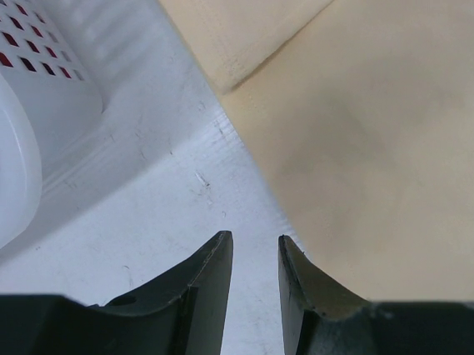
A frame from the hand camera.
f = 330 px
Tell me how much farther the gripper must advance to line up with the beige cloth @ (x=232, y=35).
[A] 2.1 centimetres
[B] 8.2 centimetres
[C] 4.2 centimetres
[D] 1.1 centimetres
[B] 8.2 centimetres
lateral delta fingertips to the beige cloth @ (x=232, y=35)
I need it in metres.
0.012 metres to the left
